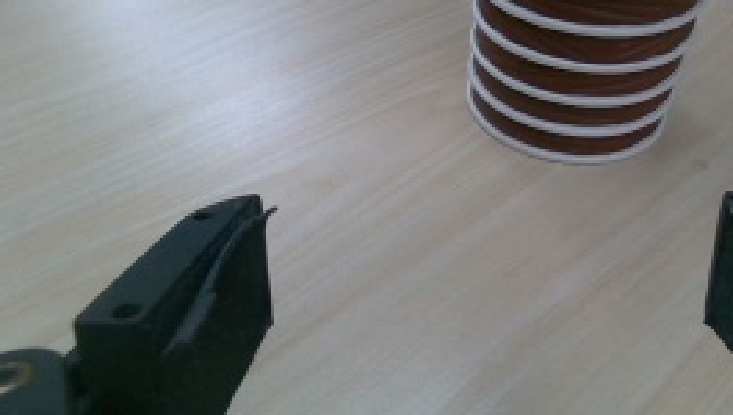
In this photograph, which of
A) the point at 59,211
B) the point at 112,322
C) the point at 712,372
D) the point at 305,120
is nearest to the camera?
the point at 112,322

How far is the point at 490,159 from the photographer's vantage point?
239 mm

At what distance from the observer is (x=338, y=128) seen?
0.258 metres

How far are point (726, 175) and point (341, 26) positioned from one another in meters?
0.202

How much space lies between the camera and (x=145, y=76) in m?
0.296

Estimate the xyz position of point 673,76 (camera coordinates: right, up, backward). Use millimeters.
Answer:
(119, 51, -218)

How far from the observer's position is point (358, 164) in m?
0.241

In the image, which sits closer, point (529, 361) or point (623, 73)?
point (529, 361)

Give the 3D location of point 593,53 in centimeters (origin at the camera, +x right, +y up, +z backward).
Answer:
(7.8, 5.3, -19.8)

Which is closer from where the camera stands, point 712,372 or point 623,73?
point 712,372

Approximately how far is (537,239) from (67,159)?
0.190 m

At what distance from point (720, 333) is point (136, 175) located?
21.5 centimetres

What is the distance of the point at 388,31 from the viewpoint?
0.313m

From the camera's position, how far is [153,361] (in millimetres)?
66

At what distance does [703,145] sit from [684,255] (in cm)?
6.6

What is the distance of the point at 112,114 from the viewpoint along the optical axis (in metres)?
0.275

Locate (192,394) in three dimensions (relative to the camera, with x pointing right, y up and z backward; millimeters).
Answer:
(-20, -22, -74)

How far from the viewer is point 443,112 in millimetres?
262

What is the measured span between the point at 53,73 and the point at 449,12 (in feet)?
0.660

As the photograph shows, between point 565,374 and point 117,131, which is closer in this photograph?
point 565,374

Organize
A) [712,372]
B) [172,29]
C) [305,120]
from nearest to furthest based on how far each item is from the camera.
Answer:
[712,372]
[305,120]
[172,29]

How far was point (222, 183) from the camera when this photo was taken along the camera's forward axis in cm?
23.9

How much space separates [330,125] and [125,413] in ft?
0.659
